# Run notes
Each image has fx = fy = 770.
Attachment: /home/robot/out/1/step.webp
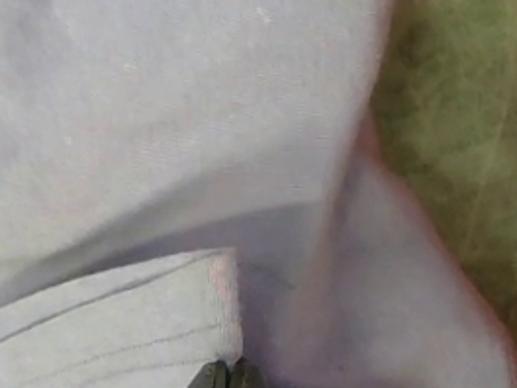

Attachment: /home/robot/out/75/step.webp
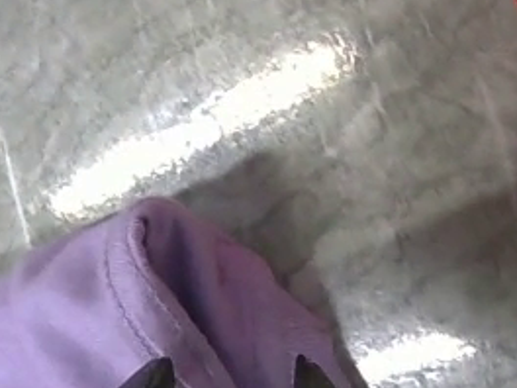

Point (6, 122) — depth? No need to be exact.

around 20 cm

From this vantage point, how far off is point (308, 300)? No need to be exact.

around 18 cm

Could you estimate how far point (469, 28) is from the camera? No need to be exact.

around 16 cm

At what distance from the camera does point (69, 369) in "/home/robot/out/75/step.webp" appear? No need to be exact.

around 18 cm

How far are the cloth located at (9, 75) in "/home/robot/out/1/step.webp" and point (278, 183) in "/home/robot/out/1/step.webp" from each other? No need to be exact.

around 8 cm

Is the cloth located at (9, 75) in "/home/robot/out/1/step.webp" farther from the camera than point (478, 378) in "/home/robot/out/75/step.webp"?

yep

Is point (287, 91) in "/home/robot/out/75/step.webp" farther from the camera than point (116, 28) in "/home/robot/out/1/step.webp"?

nope

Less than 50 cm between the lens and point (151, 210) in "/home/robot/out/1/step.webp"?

yep

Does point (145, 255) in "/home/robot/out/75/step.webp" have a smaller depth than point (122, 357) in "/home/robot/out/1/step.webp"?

yep

